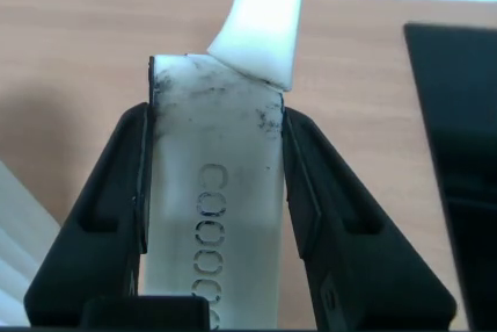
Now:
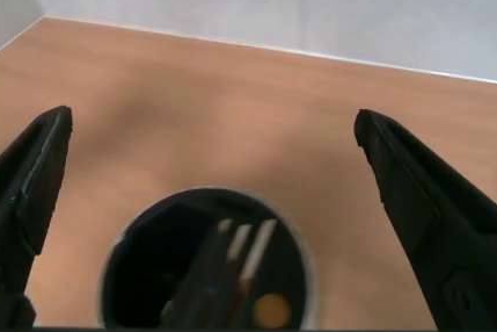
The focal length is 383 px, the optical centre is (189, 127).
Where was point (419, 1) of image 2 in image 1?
out of view
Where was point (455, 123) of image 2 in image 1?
[210, 28]
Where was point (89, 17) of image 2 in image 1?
out of view
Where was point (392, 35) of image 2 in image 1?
out of view
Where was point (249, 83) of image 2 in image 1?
[10, 15]
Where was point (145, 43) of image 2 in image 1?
out of view
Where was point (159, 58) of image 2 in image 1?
out of view
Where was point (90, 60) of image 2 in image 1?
out of view
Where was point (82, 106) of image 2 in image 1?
out of view
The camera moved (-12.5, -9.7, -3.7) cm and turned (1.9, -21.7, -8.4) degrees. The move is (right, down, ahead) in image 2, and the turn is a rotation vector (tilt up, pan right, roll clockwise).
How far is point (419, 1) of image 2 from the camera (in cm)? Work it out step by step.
In image 1: out of view, so can't triangulate
Estimated depth ≈ 52.6 cm
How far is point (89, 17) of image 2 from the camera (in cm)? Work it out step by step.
In image 1: out of view, so can't triangulate
Estimated depth ≈ 99.8 cm
